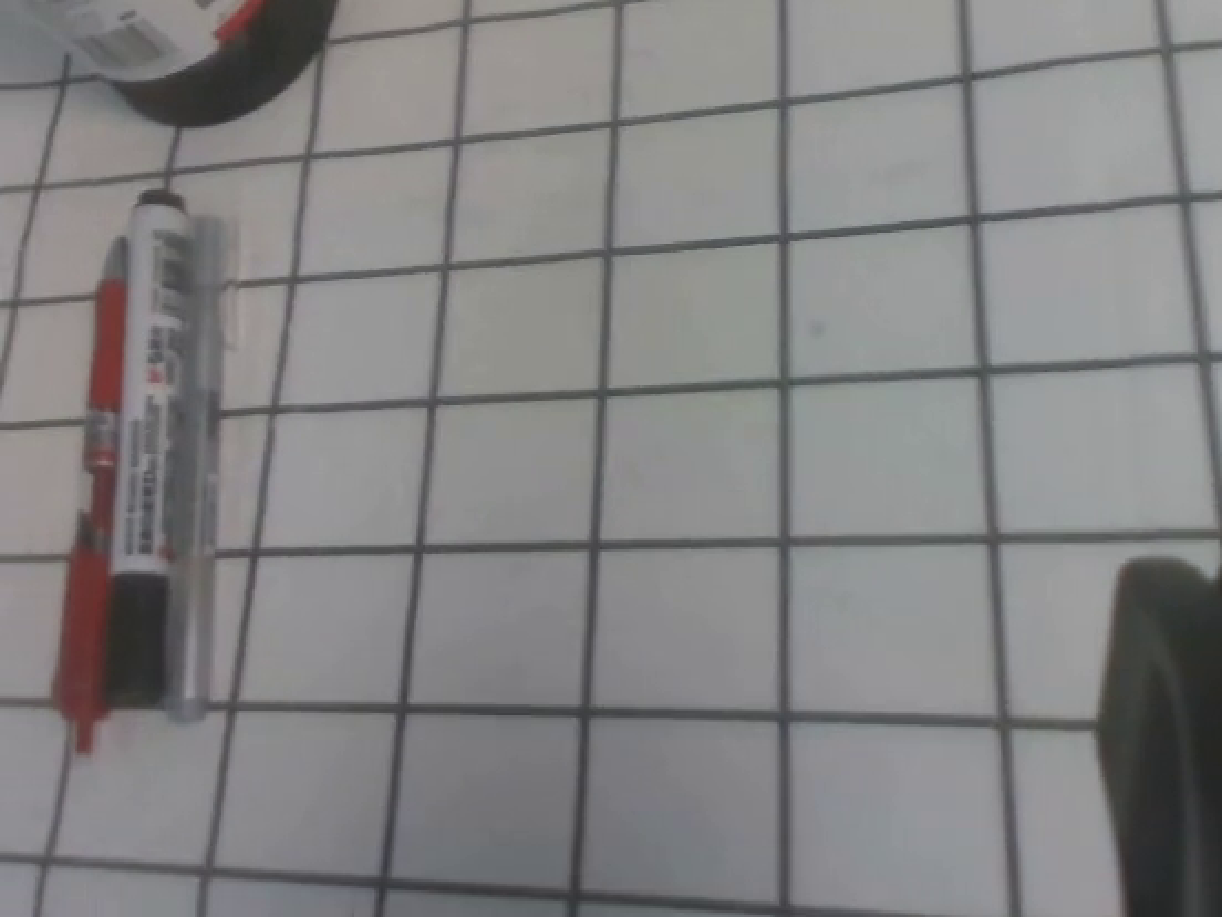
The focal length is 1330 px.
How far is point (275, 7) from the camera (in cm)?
40.4
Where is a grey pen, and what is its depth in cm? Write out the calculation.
Pixel: (200, 452)
Opposite edges: (186, 721), (207, 218)
Span in the image = sqrt((207 - 186)^2 + (721 - 218)^2) = 503 px
True span: about 15.1 cm
Distance from the camera = focal length * true span / span in the image = 1330 * 15.1 / 503 = 39.9 cm
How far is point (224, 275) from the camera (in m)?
0.40
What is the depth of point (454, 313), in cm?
37.2
